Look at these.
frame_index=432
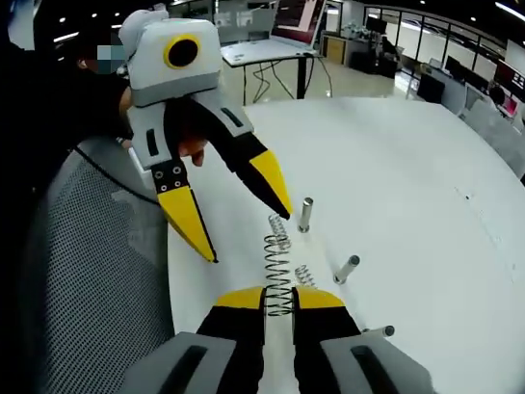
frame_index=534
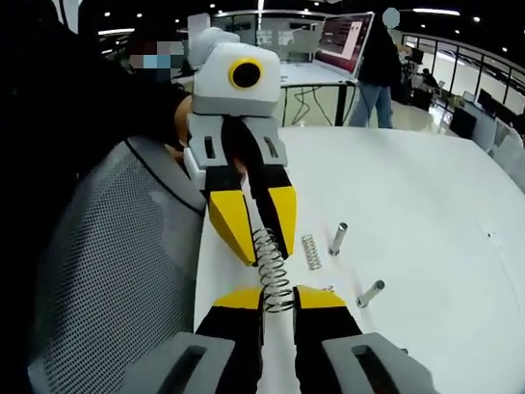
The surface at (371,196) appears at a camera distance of 36 cm.
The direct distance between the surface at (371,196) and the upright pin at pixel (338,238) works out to 17 cm.
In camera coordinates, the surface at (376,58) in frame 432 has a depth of 317 cm.
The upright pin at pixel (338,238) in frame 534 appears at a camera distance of 24 cm.
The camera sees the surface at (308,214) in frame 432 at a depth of 24 cm.
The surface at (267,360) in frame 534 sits 17 cm from the camera.
